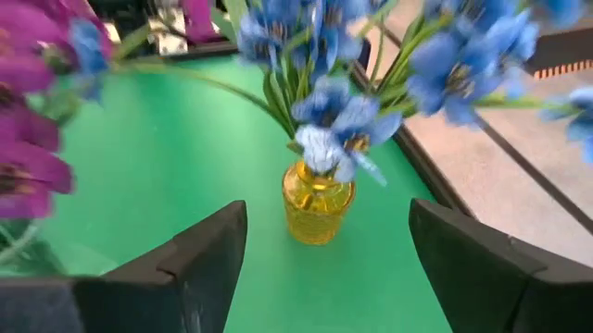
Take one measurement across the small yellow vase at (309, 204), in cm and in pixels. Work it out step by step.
Actual span ~ 6.6 cm
Endpoints: (282, 193), (343, 218)
Span in the image = sqrt((343 - 282)**2 + (218 - 193)**2) = 66 px
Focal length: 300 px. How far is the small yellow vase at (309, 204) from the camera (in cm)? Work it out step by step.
Distance from the camera = focal length * actual span / span in the image = 300 * 6.6 / 66 = 30.0 cm
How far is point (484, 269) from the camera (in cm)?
6.9
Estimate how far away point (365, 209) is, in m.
0.367
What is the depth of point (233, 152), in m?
0.420
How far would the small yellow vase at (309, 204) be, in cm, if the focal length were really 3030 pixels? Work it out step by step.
Distance from the camera = focal length * actual span / span in the image = 3030 * 6.6 / 66 = 303.0 cm
